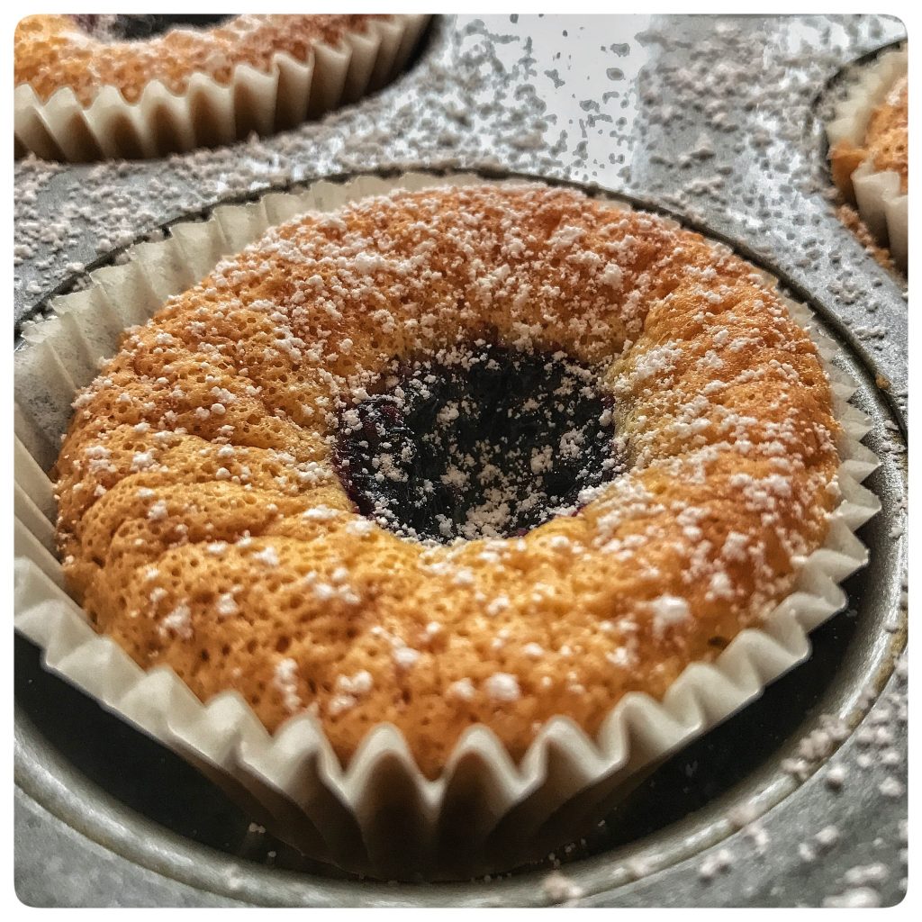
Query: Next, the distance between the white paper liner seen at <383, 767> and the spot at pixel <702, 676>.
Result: 0.025 m
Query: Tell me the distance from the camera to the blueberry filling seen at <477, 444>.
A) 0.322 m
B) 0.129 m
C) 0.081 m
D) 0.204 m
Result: B) 0.129 m
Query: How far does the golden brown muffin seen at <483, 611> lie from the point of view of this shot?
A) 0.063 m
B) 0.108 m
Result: B) 0.108 m
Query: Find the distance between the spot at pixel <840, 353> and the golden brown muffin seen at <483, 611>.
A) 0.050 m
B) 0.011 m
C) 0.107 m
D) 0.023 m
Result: A) 0.050 m
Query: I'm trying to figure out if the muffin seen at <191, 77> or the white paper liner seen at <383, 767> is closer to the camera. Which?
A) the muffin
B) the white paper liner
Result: B) the white paper liner
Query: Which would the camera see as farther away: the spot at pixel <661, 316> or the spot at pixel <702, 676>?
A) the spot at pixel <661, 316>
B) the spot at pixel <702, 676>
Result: A) the spot at pixel <661, 316>
